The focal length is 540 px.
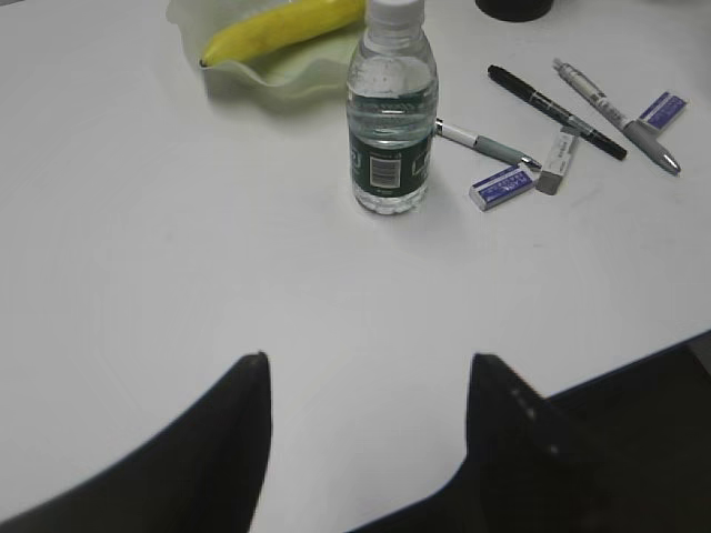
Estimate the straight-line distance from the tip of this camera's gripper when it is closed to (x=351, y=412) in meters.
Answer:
0.23

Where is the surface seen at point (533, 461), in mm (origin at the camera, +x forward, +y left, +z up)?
(80, -26, -31)

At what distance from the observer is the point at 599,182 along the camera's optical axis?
42.5 centimetres

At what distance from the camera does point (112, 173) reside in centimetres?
44.7

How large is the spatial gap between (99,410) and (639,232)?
387 millimetres

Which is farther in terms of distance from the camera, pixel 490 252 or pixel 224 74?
pixel 224 74

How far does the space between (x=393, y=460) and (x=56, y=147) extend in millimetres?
374

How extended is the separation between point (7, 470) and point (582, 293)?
1.245 ft

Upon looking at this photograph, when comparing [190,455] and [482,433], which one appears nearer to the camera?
[190,455]

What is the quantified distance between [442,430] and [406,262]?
0.388 feet

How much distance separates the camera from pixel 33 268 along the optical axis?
40.2cm

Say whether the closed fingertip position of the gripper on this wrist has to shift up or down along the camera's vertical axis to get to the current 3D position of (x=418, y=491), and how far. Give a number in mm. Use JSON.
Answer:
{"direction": "down", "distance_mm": 105}

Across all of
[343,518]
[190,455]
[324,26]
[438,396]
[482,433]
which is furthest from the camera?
[324,26]

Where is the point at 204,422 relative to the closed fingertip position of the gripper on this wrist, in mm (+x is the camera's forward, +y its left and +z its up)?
(-32, 27, 7)

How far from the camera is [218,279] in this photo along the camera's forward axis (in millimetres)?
391

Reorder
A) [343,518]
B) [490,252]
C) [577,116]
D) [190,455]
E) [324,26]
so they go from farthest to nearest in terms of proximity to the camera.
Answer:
[324,26] → [577,116] → [490,252] → [343,518] → [190,455]

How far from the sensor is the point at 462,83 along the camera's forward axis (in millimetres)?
488

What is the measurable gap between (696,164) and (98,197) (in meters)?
0.47

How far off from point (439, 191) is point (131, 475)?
37.3cm

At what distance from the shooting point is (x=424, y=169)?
0.39 meters

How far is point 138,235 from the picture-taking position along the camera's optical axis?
41.4cm

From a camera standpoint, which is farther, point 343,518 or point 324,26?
point 324,26

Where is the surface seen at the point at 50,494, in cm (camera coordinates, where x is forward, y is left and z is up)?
(31.9, 17.7, -14.4)

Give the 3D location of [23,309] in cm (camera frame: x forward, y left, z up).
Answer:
(38.4, 23.1, -4.4)

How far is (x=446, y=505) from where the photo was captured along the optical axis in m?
0.31

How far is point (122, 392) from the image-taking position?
0.35 metres

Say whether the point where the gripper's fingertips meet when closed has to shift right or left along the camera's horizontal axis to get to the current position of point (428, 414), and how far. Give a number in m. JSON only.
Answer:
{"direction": "right", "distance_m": 0.042}
